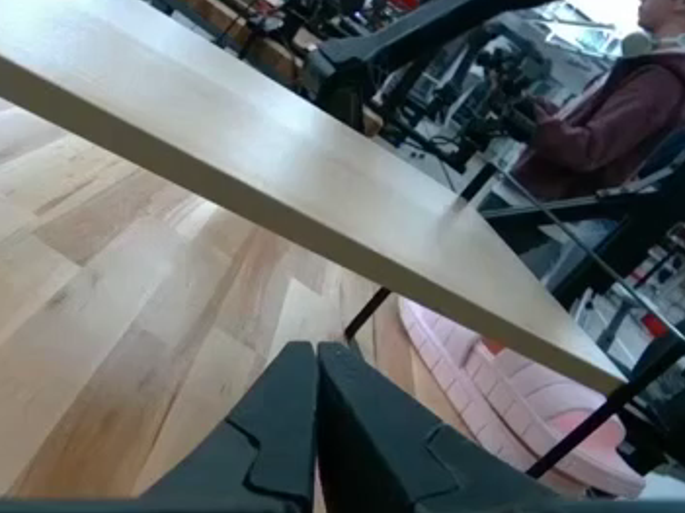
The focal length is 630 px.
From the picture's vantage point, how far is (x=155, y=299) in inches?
15.83

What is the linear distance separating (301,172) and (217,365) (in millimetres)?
168

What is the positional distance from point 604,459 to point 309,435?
1.570ft

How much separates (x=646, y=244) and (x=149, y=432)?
0.621 metres

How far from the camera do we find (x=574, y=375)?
12.53 inches

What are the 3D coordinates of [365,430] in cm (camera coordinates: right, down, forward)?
(0.2, 2.0, 7.3)

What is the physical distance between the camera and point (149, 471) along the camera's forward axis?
0.946 ft

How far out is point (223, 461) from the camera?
63 mm

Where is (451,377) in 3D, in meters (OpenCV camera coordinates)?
(0.095, 0.108, 0.574)

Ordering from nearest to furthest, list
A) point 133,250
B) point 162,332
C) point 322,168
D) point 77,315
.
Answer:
point 322,168
point 77,315
point 162,332
point 133,250

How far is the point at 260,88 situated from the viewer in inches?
14.30

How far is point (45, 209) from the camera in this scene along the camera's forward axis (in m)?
0.403

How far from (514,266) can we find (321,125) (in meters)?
0.151

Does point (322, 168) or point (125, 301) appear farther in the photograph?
point (125, 301)

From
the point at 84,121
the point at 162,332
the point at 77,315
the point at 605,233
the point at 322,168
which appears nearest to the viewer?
the point at 84,121

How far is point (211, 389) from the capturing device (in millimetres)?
368

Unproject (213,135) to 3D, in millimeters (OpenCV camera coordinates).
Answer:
(-50, -46, 239)

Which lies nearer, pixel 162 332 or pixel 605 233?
pixel 162 332

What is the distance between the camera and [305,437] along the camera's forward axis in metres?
0.069

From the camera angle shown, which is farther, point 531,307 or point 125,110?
point 531,307

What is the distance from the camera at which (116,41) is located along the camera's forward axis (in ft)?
0.837

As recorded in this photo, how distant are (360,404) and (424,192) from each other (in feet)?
1.172

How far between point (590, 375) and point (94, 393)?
0.245 m
